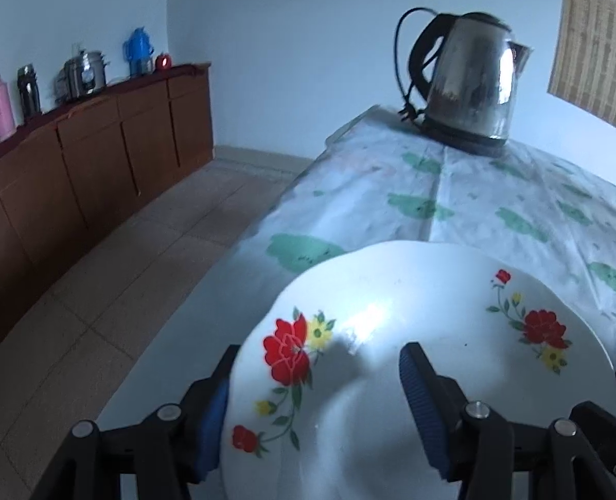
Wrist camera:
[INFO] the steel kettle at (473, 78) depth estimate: 15.7 inches
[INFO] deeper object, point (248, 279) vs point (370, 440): point (248, 279)
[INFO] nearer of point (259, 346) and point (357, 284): point (259, 346)
